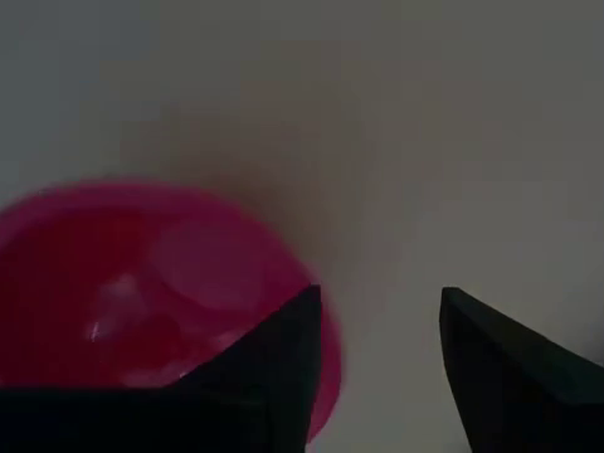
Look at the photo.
Given the gripper's current pointing direction, how far ahead of the fingertips is the pink bowl at (127, 296) in cm? No need to be exact.
4 cm

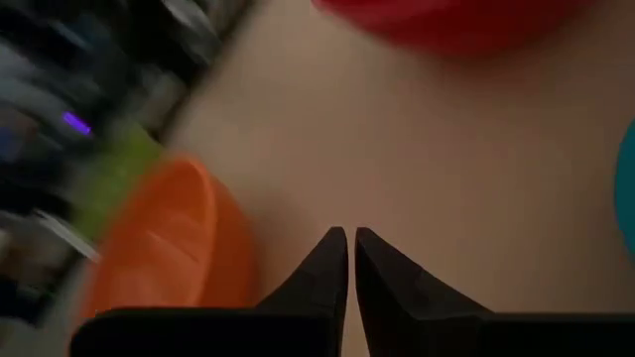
Given the gripper's current pointing direction, how far ahead of the fingertips is the orange bowl at (163, 247)?
A: 26 cm B: 16 cm
A

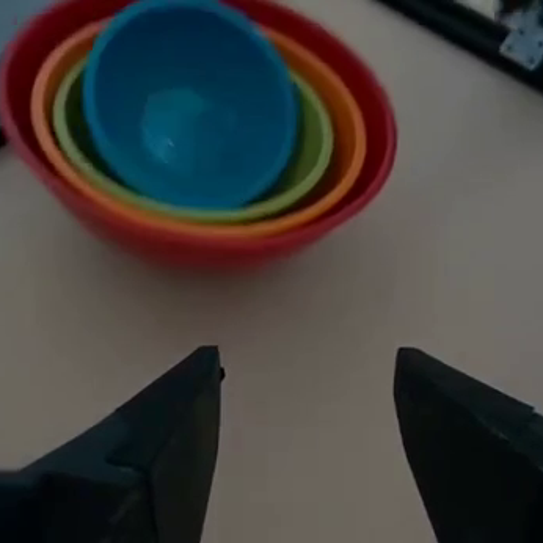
Given the gripper's current pointing direction, how far ahead of the fingertips is the blue bowl at (185, 104)?
A: 33 cm B: 15 cm
A

